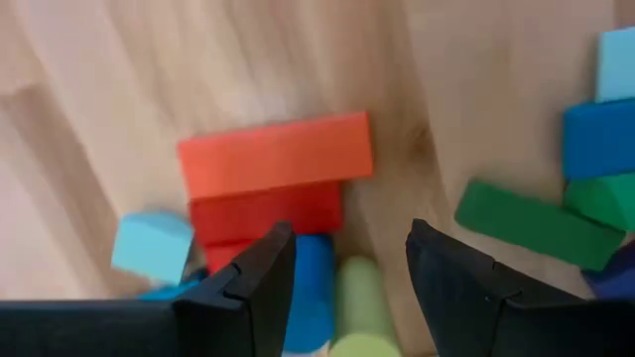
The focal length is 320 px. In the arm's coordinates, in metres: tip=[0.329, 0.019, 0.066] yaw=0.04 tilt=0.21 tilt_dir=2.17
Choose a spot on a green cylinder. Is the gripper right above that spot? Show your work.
Green cylinder: pixel (364, 331)
Where the gripper would land: (353, 198)
Gap right in the picture ≈ 0.006 m
Gap up in the picture ≈ -0.038 m
Picture right, in the arm's axes = (cos(yaw), sin(yaw)) = (cos(0.04), sin(0.04)) = (0.999, 0.040)
Picture up, in the arm's axes = (-sin(yaw), cos(yaw)) = (-0.040, 0.999)
Move = gap right × picture right + gap up × picture up = 0.006 × (0.999, 0.040) + (-0.038) × (-0.040, 0.999) = (0.008, -0.038) m
Goal = tip + move = (0.329, 0.019) + (0.008, -0.038) = (0.337, -0.019) m
Length of the move = √(0.008² + (-0.038)²) = 0.039 m
Lined up (within 0.02 m)? 0.039 ≥ 0.02, so no
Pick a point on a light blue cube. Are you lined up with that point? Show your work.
Light blue cube: pixel (616, 60)
Where the gripper would land: (353, 198)
Gap right in the picture ≈ 0.109 m
Gap up in the picture ≈ 0.063 m
Picture right, in the arm's axes = (cos(yaw), sin(yaw)) = (cos(0.04), sin(0.04)) = (0.999, 0.040)
Picture up, in the arm's axes = (-sin(yaw), cos(yaw)) = (-0.040, 0.999)
Move = gap right × picture right + gap up × picture up = 0.109 × (0.999, 0.040) + 0.063 × (-0.040, 0.999) = (0.106, 0.067) m
Goal = tip + move = (0.329, 0.019) + (0.106, 0.067) = (0.435, 0.086) m
Length of the move = √(0.106² + 0.067²) = 0.125 m
Lined up (within 0.02 m)? 0.125 ≥ 0.02, so no
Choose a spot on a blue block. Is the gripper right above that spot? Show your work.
Blue block: pixel (155, 233)
Where the gripper would land: (353, 198)
Gap right in the picture ≈ -0.097 m
Gap up in the picture ≈ -0.014 m
Picture right, in the arm's axes = (cos(yaw), sin(yaw)) = (cos(0.04), sin(0.04)) = (0.999, 0.040)
Picture up, in the arm's axes = (-sin(yaw), cos(yaw)) = (-0.040, 0.999)
Move = gap right × picture right + gap up × picture up = -0.097 × (0.999, 0.040) + (-0.014) × (-0.040, 0.999) = (-0.096, -0.018) m
Goal = tip + move = (0.329, 0.019) + (-0.096, -0.018) = (0.233, 0.001) m
Length of the move = √((-0.096)² + (-0.018)²) = 0.098 m
Lined up (within 0.02 m)? 0.098 ≥ 0.02, so no
